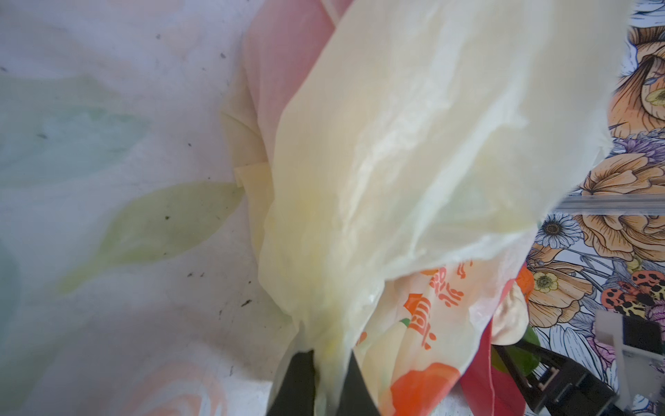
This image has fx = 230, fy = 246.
Of the two, the spot at 91,391 and the spot at 570,305, the one nearest the camera is the spot at 91,391.
The spot at 74,217 sits 75 mm from the camera.
Of the spot at 263,342 and the spot at 129,53, the one sitting further away is the spot at 263,342.
Looking through the camera, the spot at 64,63 is about 74 mm away.
The segment joining the spot at 91,391 and the spot at 263,342 has a length of 62 mm.
The vector from the spot at 129,53 to the spot at 132,335 has a length of 96 mm.
The camera sees the spot at 132,335 at a depth of 84 mm.
